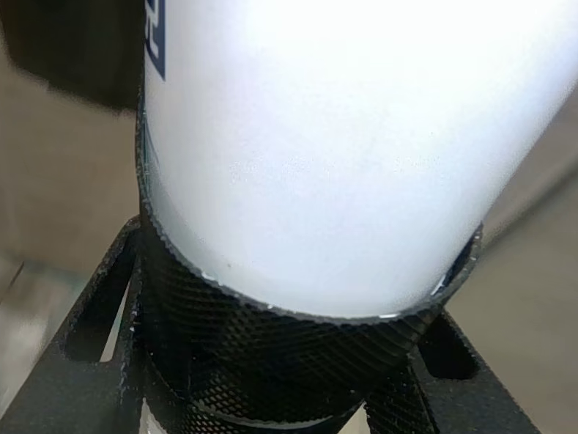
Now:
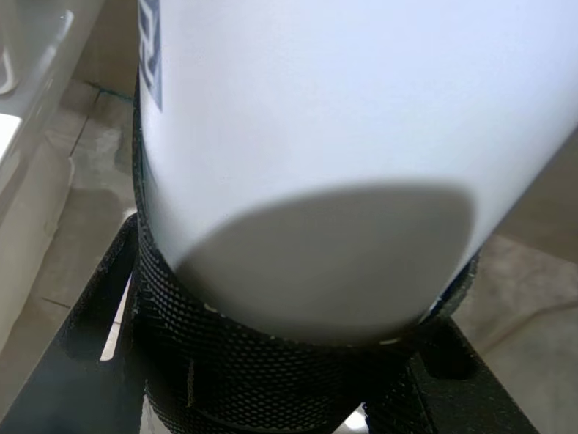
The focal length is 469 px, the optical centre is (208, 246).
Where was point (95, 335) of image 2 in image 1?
on the gripper
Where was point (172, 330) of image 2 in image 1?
on the gripper
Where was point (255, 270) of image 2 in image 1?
moved
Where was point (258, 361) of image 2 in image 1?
on the gripper
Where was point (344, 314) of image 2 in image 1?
on the gripper
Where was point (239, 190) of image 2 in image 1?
moved
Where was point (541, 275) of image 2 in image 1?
out of view
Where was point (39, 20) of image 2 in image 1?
out of view
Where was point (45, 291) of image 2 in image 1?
out of view
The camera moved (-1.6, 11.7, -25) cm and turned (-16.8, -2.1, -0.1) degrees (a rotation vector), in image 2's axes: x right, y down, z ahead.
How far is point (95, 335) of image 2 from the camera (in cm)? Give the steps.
Match in image 1: it moves with the camera, so can't triangulate
Depth ~ 8.4 cm
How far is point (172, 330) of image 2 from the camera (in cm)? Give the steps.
Match in image 1: it moves with the camera, so can't triangulate
Depth ~ 7.7 cm
